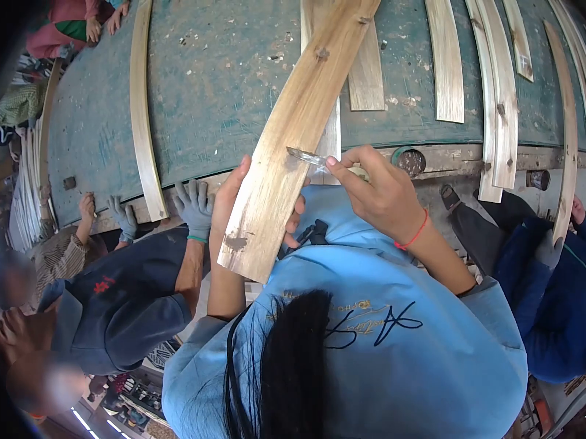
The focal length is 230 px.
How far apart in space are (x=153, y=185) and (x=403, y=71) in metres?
0.663

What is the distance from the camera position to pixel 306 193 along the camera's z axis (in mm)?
434

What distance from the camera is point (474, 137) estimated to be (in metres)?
0.347

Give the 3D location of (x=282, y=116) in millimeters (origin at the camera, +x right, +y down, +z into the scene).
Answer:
(-15, -126, 259)

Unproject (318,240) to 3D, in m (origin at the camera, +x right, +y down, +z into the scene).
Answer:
(0.038, 0.030, 0.330)

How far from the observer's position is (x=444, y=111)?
1.163 ft

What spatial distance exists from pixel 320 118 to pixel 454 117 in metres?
0.335

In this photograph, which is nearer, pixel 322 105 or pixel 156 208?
pixel 322 105

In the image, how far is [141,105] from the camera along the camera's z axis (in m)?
0.461

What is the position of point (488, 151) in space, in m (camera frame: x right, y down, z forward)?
(0.413, -0.150, 0.331)

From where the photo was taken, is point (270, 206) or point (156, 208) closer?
point (270, 206)

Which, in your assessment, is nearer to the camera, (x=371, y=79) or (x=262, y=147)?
(x=262, y=147)

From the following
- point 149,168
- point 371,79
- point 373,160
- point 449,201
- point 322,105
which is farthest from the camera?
point 449,201

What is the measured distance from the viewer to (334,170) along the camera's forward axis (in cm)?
24.9

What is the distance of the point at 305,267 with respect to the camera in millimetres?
291

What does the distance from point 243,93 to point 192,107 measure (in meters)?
0.147

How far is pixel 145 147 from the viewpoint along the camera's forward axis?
49.0 cm

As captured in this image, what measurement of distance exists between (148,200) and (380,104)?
62.2 cm

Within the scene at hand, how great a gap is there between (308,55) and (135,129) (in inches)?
20.60

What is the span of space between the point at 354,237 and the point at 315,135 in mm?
160

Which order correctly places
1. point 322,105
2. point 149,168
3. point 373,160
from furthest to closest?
point 149,168
point 322,105
point 373,160

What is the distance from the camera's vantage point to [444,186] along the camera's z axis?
1.158 metres

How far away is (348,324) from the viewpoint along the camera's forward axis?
0.209 meters
